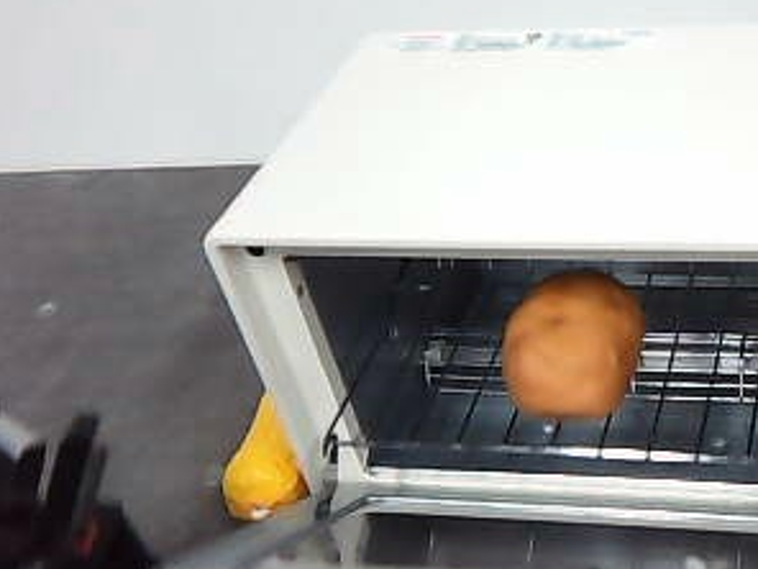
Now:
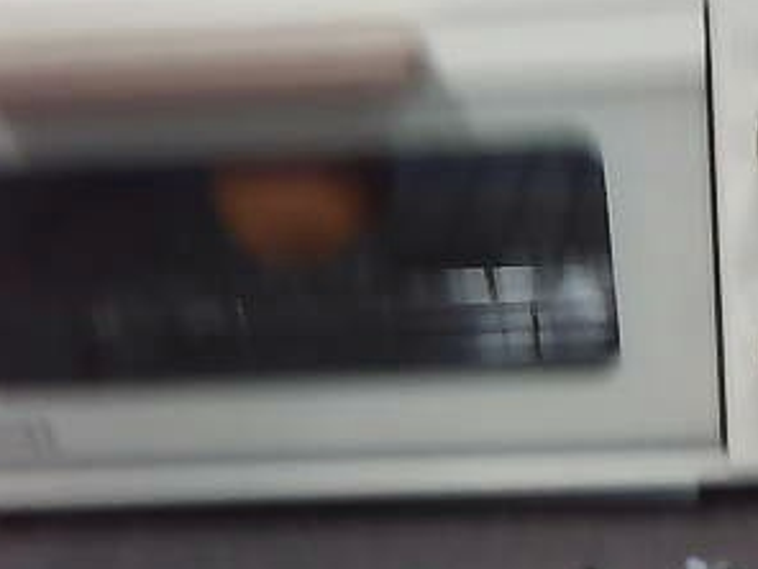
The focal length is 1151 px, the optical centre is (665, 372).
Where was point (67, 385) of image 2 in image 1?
[428, 448]
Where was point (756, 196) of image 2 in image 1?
out of view
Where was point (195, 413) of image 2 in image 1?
[511, 470]
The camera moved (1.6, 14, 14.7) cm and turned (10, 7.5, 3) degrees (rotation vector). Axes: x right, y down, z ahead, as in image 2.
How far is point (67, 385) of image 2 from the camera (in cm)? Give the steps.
Match in image 1: (428, 448)
Lens distortion: small
Corrected for the turn = (428, 448) rotated by (-10, -7.5, -3) degrees = (266, 679)
Parallax in y = 679 - 385 = 294 px
Pixels from centre = 679 - 372 = 307 px
Depth = (focal length * move down - pixels from centre * move ahead) / parallax = (1151 * 14 - 307 * 14.7) / 294 = (16114 - 4512.9) / 294 = 11601.1 / 294 = 39.5 cm
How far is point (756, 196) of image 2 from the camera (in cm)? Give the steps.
Match in image 1: out of view, so can't triangulate
Depth by eye ~ 35.1 cm
